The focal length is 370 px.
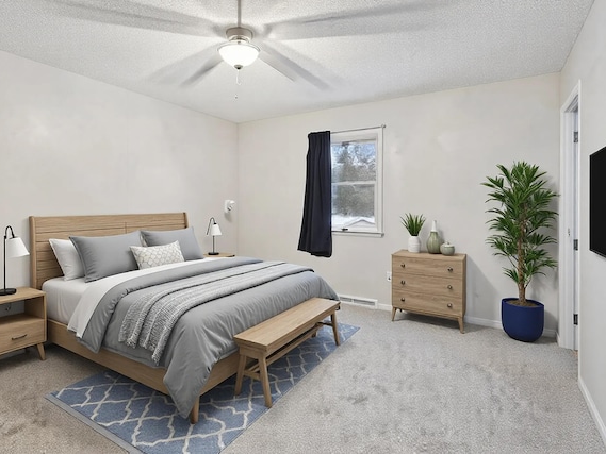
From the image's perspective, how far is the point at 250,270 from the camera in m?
3.42

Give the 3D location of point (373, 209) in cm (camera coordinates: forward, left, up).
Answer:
(469, -88, 21)

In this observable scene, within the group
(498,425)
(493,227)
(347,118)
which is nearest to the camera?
(498,425)

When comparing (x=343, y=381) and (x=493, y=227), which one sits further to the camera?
(x=493, y=227)

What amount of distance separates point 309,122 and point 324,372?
131 inches

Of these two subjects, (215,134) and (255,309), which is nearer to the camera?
(255,309)

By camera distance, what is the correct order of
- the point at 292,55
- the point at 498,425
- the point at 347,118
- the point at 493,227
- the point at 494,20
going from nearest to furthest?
the point at 498,425
the point at 494,20
the point at 292,55
the point at 493,227
the point at 347,118

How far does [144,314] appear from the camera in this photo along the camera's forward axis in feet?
7.68

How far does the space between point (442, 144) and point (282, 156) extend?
83.6 inches

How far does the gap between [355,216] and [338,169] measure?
26.1 inches

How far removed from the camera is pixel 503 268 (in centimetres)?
389

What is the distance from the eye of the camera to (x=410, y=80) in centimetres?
378

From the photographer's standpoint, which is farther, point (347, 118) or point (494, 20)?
point (347, 118)

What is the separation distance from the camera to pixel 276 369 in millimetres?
2863

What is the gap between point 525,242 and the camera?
11.8 feet

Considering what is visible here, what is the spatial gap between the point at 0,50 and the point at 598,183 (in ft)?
14.3

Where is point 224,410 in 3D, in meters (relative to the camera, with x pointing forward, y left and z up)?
(2.27, 0.49, -1.13)

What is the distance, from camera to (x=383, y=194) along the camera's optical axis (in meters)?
4.52

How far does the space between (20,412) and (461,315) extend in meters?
3.64

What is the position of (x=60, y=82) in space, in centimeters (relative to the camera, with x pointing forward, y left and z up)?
(336, 226, 135)

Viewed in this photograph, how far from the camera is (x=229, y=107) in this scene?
471cm

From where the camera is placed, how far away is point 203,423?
6.99ft

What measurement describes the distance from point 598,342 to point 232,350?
2.16 m
